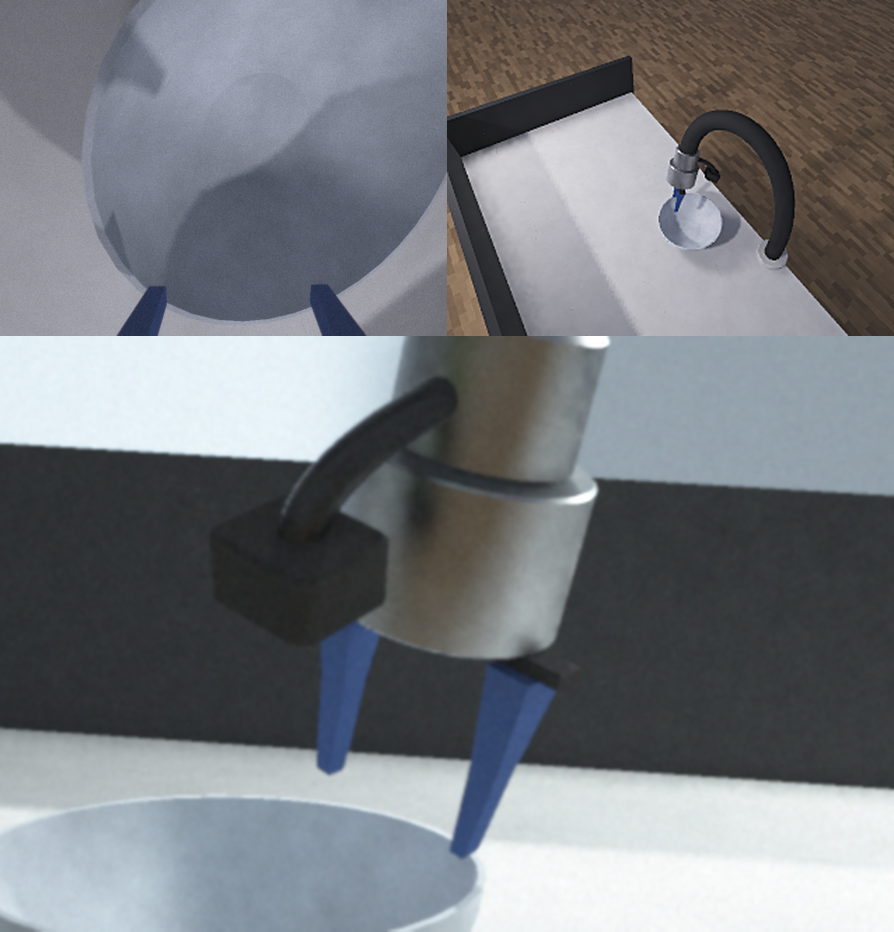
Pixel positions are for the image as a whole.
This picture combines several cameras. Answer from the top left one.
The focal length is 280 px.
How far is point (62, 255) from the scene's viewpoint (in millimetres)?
181

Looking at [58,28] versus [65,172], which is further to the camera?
[65,172]

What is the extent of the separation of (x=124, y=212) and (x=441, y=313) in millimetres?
445

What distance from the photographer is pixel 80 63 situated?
0.473ft

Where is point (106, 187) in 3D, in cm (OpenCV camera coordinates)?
(-4.9, 0.8, 12.0)

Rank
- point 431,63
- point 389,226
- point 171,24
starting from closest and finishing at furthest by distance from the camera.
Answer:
point 171,24 < point 431,63 < point 389,226

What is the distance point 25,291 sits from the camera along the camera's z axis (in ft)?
0.602

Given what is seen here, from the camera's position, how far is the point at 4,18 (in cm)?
13.0

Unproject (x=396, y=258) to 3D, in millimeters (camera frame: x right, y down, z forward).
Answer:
(180, 95, 287)

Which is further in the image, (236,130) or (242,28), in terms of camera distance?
(236,130)

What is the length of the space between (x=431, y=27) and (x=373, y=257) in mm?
133

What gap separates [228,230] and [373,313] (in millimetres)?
242

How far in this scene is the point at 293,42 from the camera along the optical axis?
160 mm

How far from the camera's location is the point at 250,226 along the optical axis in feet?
0.646

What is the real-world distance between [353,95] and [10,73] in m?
0.189

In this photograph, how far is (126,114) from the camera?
126mm

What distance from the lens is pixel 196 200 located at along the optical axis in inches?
7.12
